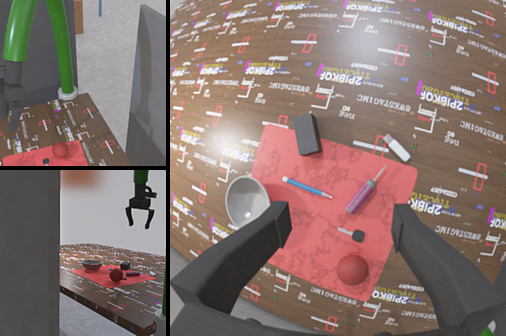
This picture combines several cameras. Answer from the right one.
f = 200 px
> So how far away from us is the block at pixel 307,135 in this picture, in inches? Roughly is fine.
The range from the camera to the block at pixel 307,135 is 13in.
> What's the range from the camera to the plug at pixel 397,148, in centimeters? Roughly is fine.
Looking through the camera, the plug at pixel 397,148 is about 32cm away.
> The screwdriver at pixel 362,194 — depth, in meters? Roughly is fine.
In camera coordinates, the screwdriver at pixel 362,194 has a depth of 0.32m.
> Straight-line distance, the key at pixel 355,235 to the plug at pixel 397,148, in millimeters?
Straight-line distance, the key at pixel 355,235 to the plug at pixel 397,148: 167mm.
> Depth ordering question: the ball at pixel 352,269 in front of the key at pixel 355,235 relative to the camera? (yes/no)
Yes.
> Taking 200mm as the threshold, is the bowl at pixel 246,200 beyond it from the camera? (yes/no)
Yes.
